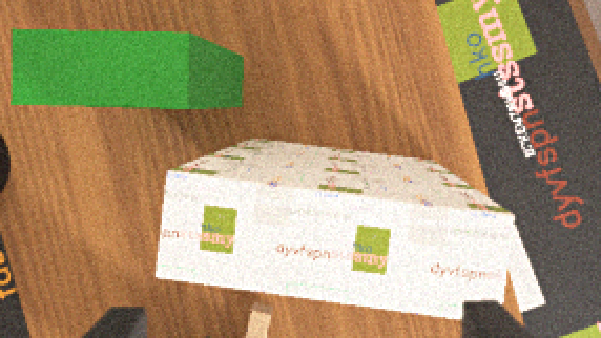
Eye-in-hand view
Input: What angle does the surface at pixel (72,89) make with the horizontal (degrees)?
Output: Around 0 deg
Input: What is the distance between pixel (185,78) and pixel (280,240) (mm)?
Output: Around 116 mm
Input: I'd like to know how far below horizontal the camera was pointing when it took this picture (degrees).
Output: Around 82 deg
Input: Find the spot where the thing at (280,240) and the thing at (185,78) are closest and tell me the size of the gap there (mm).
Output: Around 28 mm
